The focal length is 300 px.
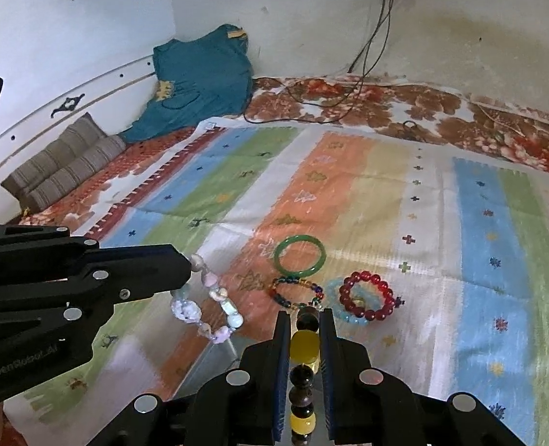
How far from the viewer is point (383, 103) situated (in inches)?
32.39

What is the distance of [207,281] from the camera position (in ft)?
0.521

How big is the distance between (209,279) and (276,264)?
0.851 feet

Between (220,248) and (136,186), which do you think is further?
(136,186)

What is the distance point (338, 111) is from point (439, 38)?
1.418 ft

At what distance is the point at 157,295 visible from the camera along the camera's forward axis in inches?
15.25

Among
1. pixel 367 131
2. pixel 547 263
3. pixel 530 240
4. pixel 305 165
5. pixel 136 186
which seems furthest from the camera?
pixel 367 131

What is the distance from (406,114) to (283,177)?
18.14 inches

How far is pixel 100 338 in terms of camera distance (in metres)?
0.337

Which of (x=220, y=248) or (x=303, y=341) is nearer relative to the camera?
(x=303, y=341)

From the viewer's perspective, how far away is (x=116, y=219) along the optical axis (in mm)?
562

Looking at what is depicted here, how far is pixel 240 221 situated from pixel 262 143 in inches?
11.70

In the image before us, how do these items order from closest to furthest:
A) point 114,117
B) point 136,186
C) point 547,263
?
point 547,263
point 136,186
point 114,117

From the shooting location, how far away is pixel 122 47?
0.933 meters

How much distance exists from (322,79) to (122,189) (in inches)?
29.61

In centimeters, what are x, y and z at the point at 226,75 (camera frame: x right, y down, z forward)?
(-18.4, -53.4, 98.0)

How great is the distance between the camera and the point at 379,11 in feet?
2.464

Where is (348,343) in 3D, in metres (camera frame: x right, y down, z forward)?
(0.025, 0.041, 0.093)

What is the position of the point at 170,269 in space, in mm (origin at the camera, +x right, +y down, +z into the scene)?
(-49, 21, 134)

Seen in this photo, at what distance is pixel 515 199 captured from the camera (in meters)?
0.460

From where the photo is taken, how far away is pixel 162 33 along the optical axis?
3.505 feet

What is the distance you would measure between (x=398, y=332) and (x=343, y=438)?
11.01 inches

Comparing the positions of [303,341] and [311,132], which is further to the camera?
[311,132]
